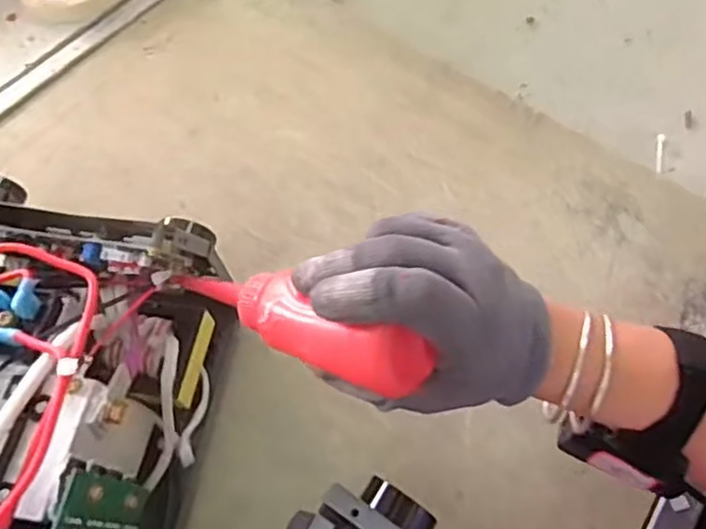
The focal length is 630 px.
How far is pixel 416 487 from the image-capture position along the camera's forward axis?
0.43 m

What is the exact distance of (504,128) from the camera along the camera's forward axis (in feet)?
1.75

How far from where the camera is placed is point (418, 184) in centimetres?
51.7

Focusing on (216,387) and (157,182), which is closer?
(216,387)

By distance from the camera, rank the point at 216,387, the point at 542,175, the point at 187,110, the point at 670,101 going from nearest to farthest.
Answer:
the point at 216,387 < the point at 542,175 < the point at 187,110 < the point at 670,101

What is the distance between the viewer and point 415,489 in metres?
0.43

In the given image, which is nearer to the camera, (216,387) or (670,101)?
(216,387)

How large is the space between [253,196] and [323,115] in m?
0.10

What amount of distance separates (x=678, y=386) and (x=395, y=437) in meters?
0.18

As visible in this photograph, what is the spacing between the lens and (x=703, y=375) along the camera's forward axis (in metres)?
0.32

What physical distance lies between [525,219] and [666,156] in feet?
0.71

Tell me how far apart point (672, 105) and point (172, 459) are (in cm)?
56.6

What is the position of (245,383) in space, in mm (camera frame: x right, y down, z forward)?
(-71, 76, 450)

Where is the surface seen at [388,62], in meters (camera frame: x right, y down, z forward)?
(0.034, -0.193, 0.577)

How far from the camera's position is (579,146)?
0.52 m

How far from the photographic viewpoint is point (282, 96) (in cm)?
57.0

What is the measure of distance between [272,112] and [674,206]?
35.1 cm

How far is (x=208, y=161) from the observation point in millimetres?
541

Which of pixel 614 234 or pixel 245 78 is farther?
pixel 245 78

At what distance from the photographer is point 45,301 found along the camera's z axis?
33.8cm

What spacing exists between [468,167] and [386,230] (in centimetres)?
26.2

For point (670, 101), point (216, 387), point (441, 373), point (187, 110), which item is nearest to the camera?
point (441, 373)

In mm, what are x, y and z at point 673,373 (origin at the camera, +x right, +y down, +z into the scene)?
(160, 52, 317)
